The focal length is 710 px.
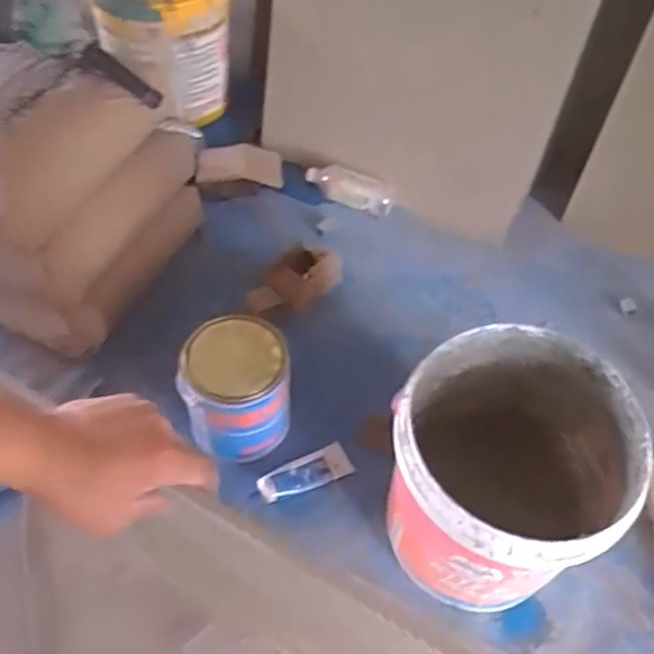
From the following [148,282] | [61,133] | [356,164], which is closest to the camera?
[61,133]

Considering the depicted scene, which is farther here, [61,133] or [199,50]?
[199,50]

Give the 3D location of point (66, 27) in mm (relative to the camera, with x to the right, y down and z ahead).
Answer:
(-371, -428, 1027)

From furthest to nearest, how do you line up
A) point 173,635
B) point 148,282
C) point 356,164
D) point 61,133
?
point 356,164 → point 148,282 → point 61,133 → point 173,635

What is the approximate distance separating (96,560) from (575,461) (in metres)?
0.701

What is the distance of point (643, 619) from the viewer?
1061 millimetres

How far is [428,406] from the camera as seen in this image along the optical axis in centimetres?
104.6

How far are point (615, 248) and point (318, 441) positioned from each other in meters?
0.804

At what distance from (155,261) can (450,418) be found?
2.143 ft

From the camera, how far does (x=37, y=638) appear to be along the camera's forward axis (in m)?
0.978

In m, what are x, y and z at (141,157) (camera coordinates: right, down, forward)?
(-0.327, -0.298, 1.264)

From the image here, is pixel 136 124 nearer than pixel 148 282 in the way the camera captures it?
Yes

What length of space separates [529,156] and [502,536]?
36.40 inches

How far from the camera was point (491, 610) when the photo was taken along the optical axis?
1.033 m

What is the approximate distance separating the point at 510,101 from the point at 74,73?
841 millimetres

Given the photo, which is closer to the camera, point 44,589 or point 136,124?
point 44,589

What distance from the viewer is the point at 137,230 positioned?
1314 mm

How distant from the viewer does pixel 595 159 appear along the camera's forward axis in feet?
4.819

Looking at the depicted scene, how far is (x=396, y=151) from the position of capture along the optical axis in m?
1.492

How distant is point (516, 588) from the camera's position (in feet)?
3.088

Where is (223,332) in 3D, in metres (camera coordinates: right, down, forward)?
(-0.157, 0.007, 1.085)

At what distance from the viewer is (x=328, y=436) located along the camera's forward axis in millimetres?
1210

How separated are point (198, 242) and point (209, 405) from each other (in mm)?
482
